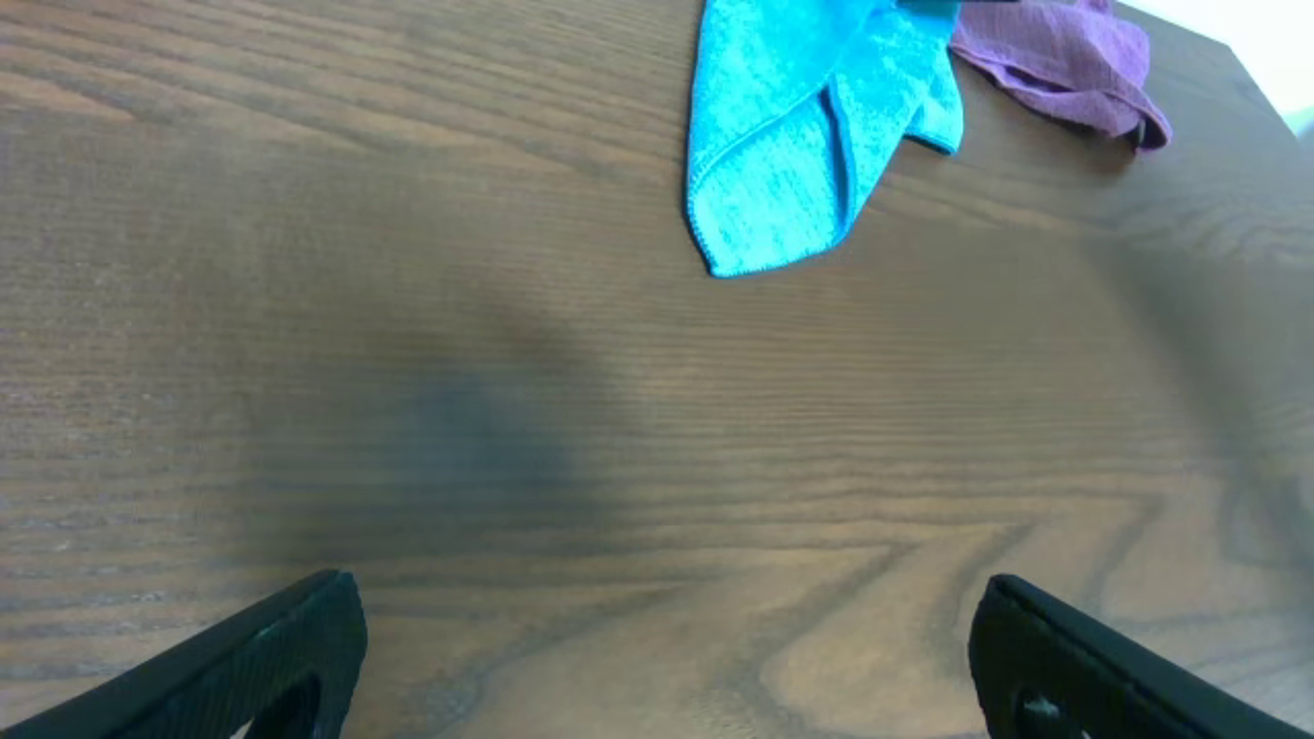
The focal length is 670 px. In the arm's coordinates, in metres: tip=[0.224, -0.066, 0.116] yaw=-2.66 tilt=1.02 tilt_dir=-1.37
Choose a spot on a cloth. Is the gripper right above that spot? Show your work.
Cloth: pixel (824, 79)
Where the gripper would land: (482, 672)
Gap right in the image ≈ 0.151 m
Gap up in the image ≈ 0.321 m
Image right, in the arm's axes = (cos(yaw), sin(yaw)) = (cos(-2.66), sin(-2.66)) = (-0.886, -0.463)
Image up, in the arm's axes = (-sin(yaw), cos(yaw)) = (0.463, -0.886)
Move = gap right * image right + gap up * image up = 0.151 * (-0.886, -0.463) + 0.321 * (0.463, -0.886) = (0.015, -0.354) m
New position = tip + move = (0.224, -0.066) + (0.015, -0.354) = (0.239, -0.420) m
Length of the move = sqrt(0.015^2 + (-0.354)^2) = 0.354 m
Lined up (within 0.02 m)? 0.354 >= 0.02, so no
